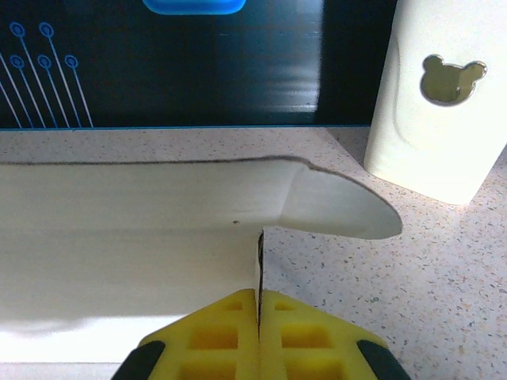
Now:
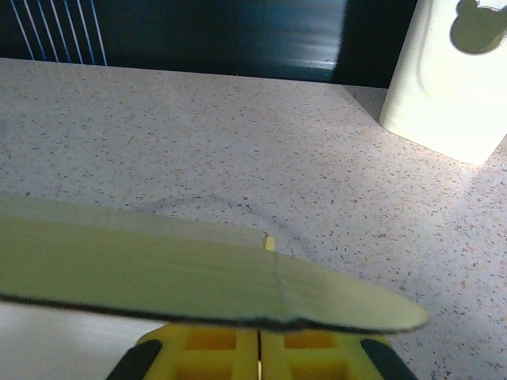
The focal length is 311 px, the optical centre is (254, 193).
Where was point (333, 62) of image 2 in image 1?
[313, 105]
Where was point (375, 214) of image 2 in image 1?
[366, 274]
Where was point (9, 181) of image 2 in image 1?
out of view
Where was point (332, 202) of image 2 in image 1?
[322, 265]
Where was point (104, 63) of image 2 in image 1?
[90, 125]
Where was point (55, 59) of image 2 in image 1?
[42, 125]
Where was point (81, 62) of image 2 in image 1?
[67, 125]
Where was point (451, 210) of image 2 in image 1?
[443, 262]
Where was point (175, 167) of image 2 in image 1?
[164, 240]
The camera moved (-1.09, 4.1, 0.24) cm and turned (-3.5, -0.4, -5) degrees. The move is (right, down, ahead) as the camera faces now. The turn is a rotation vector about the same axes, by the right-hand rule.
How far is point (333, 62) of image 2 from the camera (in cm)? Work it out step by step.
In image 1: (313, 105)
Lens distortion: small
Corrected for the turn = (313, 105) rotated by (3.5, 0.4, 5) degrees = (325, 90)
Disparity in y = 90 − 62 = 28 px
Pixels from centre = 90 − 193 = -103 px
Depth = (focal length × move down − pixels from centre × move ahead) ÷ disparity = (311 × 4.1 − (-103) × 0.24) ÷ 28 = (1275.1 − (-24.72)) ÷ 28 = 1299.82 ÷ 28 = 46.4 cm
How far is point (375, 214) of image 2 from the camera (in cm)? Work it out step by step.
In image 1: (366, 274)
Lens distortion: small
Corrected for the turn = (366, 274) rotated by (3.5, 0.4, 5) degrees = (360, 264)
Disparity in y = 264 − 214 = 50 px
Pixels from centre = 264 − 193 = 71 px
Depth = (focal length × move down − pixels from centre × move ahead) ÷ disparity = (311 × 4.1 − 71 × 0.24) ÷ 50 = (1275.1 − 17.04) ÷ 50 = 1258.06 ÷ 50 = 25.2 cm
